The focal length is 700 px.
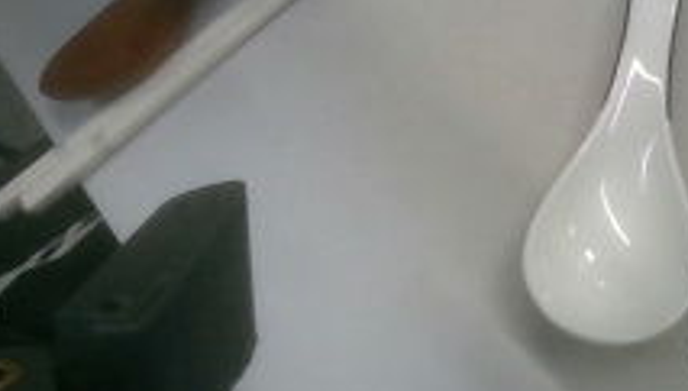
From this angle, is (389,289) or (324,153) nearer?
(389,289)

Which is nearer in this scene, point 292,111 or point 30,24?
point 292,111

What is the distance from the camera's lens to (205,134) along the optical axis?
0.240 metres

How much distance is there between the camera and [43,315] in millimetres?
290

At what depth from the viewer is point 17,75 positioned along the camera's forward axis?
10.85 inches

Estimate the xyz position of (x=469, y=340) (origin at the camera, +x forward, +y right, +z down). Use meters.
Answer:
(0.188, 0.034, 0.039)

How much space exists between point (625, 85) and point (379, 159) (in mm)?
76

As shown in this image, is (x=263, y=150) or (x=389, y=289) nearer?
(x=389, y=289)

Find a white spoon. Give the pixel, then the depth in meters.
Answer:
[618,192], 0.181 meters

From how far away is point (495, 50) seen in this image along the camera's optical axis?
0.723 ft

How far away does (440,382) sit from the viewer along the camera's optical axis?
186 mm

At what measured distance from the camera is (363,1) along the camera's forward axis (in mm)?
243

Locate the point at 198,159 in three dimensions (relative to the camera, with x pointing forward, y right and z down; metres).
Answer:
(0.237, -0.047, -0.012)

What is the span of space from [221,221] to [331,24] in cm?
16.8

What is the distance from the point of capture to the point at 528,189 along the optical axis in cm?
20.0

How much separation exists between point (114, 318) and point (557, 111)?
167 millimetres

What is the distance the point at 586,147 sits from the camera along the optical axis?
189 mm

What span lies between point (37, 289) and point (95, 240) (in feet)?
0.096
